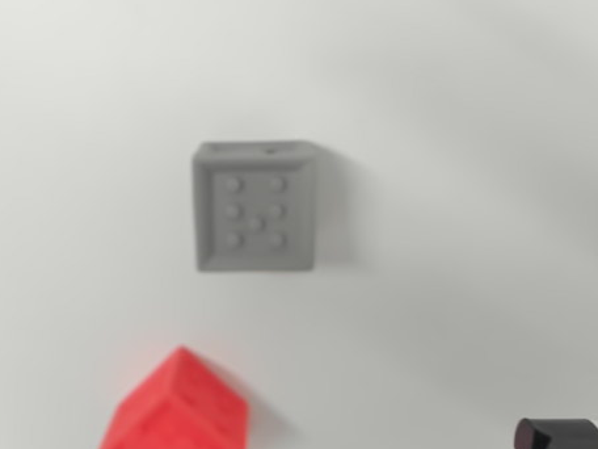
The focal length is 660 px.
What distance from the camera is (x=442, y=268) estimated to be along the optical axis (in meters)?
0.364

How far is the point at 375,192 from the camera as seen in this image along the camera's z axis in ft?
1.156

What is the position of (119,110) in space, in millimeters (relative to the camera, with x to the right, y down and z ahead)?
(-91, -57, 335)

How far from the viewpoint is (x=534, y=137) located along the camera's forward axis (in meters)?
0.350

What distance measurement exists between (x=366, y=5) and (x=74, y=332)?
0.230 m

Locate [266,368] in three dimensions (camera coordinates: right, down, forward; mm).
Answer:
(-18, 81, 372)

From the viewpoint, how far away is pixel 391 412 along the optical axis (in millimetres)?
382

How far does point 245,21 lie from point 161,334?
171 mm

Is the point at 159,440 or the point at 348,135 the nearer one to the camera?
the point at 159,440

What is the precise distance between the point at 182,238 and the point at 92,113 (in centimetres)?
7.8

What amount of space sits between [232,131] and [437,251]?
0.126 meters

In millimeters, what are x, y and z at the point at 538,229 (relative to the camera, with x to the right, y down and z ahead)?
(126, 3, 361)

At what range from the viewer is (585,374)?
0.382 meters

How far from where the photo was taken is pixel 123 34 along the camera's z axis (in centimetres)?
32.7

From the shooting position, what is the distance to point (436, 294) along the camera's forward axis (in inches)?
14.45

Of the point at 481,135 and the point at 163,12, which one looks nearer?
the point at 163,12

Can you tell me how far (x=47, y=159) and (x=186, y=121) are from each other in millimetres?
75

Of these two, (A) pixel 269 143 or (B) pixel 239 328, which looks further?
(B) pixel 239 328

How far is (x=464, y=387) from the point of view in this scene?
0.381 m

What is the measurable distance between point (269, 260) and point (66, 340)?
13.9cm

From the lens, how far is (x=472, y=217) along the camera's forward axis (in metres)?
0.358
